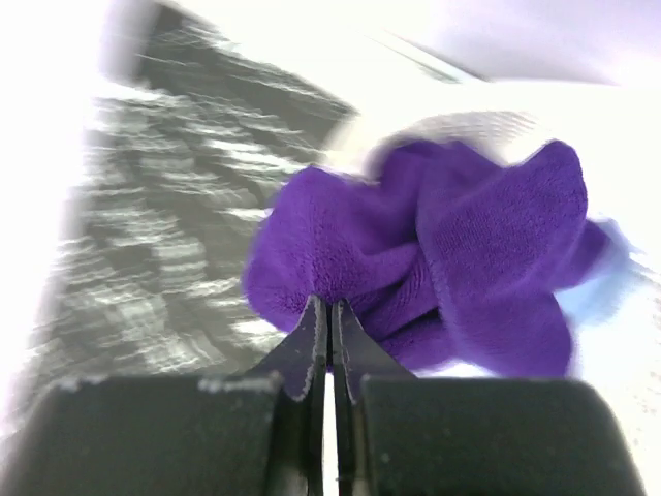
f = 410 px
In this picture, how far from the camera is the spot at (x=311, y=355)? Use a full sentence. In this image, the depth of the spot at (x=311, y=355) is roughly 9.0 cm.
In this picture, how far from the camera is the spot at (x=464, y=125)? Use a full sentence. In this image, the depth of the spot at (x=464, y=125) is roughly 29.8 cm.
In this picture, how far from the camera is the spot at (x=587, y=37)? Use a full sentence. In this image, the depth of the spot at (x=587, y=37) is roughly 30.1 cm.
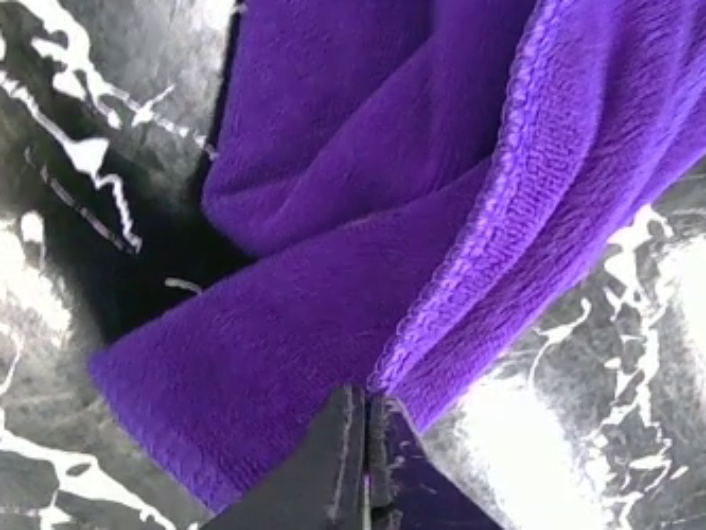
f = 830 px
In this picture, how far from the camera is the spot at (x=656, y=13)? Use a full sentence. In this image, the depth of the spot at (x=656, y=13) is roughly 16.2 cm.
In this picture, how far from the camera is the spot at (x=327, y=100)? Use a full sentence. In this image, the depth of the spot at (x=327, y=100) is roughly 18.3 cm.
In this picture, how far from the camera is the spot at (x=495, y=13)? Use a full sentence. In this image, the depth of the spot at (x=495, y=13) is roughly 17.2 cm.
